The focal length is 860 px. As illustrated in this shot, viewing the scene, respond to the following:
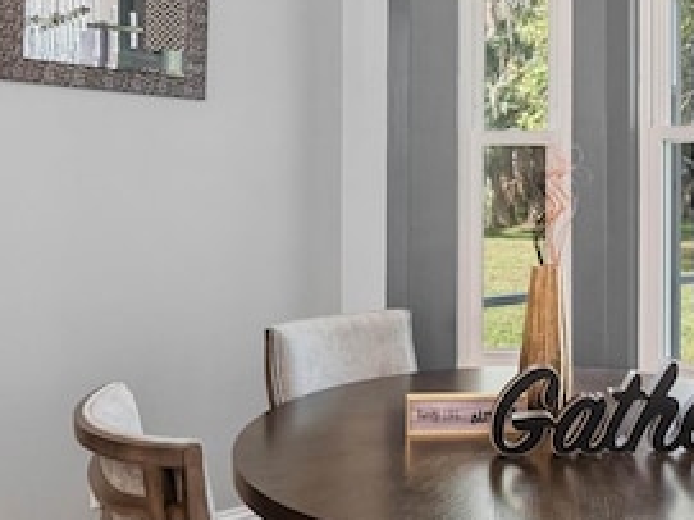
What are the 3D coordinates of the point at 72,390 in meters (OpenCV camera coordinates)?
(-0.83, 0.40, 2.97)

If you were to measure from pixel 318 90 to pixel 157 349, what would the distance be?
1092 mm

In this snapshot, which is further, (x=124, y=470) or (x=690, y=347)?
(x=690, y=347)

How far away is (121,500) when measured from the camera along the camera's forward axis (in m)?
1.43

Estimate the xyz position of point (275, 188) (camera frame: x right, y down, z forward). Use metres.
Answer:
(-0.25, -0.27, 3.27)

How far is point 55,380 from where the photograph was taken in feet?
9.63

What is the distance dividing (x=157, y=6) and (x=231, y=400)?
139 cm

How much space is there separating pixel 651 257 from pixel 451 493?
1.66m

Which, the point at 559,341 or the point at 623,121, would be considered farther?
the point at 623,121

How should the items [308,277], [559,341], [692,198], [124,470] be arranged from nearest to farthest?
[124,470] < [559,341] < [692,198] < [308,277]

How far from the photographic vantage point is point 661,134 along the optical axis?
2.82 m

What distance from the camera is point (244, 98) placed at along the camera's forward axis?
10.4 feet

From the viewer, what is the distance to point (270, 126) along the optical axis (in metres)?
3.23

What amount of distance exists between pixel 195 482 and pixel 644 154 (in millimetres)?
2068

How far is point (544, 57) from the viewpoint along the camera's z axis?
3.05m

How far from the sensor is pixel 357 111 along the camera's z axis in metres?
3.31

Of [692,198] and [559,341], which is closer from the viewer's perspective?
[559,341]

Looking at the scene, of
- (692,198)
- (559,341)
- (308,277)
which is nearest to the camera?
(559,341)

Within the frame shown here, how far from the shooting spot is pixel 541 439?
67.2 inches

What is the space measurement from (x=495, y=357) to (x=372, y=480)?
66.5 inches

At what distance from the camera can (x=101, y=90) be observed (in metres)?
2.91

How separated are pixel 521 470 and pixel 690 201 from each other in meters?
1.58

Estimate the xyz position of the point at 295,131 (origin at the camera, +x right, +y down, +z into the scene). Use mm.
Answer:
(-179, -486, 3292)
